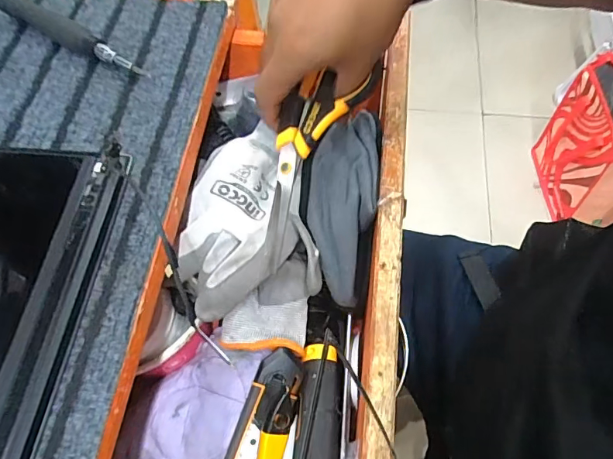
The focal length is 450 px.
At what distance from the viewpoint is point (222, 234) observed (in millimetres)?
363

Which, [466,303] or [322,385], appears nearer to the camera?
[322,385]

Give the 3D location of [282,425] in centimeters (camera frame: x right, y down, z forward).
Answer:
(-1.8, 15.0, 33.4)

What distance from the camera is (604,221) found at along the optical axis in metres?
1.049

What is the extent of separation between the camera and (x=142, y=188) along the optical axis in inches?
13.19

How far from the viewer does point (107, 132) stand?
0.365 meters

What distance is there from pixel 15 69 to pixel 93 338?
24.8 cm

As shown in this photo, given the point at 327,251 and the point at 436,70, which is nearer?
the point at 327,251

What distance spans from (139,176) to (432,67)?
1117 mm

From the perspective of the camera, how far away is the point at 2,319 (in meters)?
0.875

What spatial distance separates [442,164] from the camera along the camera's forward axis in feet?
4.292

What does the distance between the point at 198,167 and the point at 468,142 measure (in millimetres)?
1097

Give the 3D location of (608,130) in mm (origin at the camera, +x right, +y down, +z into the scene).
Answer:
(674, -221, 951)

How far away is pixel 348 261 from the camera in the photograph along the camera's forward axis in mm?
377

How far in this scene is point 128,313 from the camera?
28.7cm

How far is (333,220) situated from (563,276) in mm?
183

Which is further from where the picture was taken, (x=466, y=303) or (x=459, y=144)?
(x=459, y=144)

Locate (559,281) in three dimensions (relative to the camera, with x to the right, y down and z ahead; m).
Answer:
(0.184, 0.037, 0.303)

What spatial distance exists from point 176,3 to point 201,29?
0.039 meters

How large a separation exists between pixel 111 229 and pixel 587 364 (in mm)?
314

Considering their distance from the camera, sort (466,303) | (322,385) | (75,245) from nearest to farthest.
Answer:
(75,245)
(322,385)
(466,303)

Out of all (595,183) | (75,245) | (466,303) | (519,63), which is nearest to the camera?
(75,245)

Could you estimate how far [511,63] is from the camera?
1.269m
